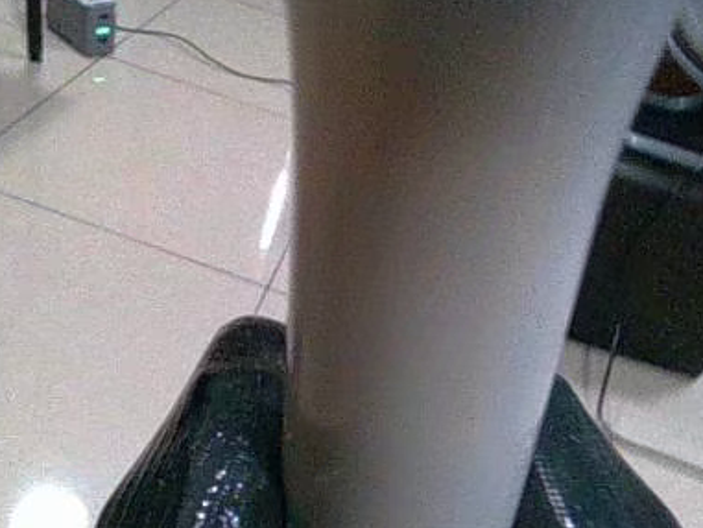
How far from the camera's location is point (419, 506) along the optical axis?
5.7 cm

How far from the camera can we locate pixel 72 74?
1326 millimetres

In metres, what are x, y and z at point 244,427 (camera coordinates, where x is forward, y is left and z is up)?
(0.065, 0.009, -0.014)

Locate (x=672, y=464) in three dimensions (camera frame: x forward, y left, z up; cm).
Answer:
(97.9, -40.8, -25.6)

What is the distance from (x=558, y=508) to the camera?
58mm

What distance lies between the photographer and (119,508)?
0.206 ft

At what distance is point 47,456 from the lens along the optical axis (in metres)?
0.776

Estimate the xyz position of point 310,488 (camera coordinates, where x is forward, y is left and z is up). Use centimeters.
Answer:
(6.2, 0.3, -1.9)

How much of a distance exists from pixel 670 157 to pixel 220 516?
40.38 inches

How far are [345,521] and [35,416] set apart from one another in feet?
2.733

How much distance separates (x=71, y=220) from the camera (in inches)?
40.81

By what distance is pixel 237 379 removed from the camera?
0.225 ft

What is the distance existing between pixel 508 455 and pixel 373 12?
35 mm

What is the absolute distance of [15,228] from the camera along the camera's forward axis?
0.998 m

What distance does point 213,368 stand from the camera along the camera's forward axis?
0.072 m
